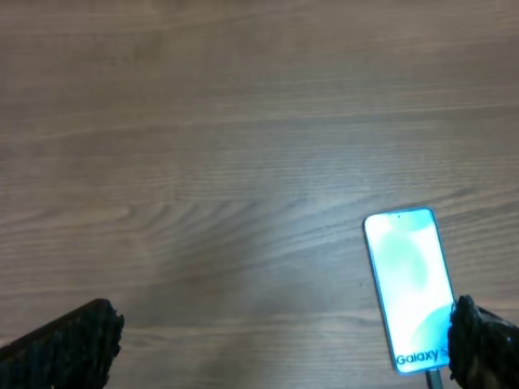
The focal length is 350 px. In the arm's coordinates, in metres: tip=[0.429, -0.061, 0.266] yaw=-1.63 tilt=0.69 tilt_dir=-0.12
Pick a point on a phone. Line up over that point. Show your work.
Phone: pixel (407, 253)
Where the gripper would land: (271, 289)
Offset right in the picture: about 0.140 m
Offset up in the picture: about 0.038 m
Picture right, in the arm's axes = (cos(yaw), sin(yaw)) = (cos(-1.63), sin(-1.63)) = (-0.059, -0.998)
Picture up, in the arm's axes = (-sin(yaw), cos(yaw)) = (0.998, -0.059)
Move = offset right * picture right + offset up * picture up = 0.140 * (-0.059, -0.998) + 0.038 * (0.998, -0.059) = (0.030, -0.142) m
Target = tip + move = (0.429, -0.061) + (0.030, -0.142) = (0.459, -0.203) m
Distance to move = sqrt(0.030^2 + (-0.142)^2) = 0.145 m
Already lined up (within 0.02 m)? 0.145 >= 0.02, so no
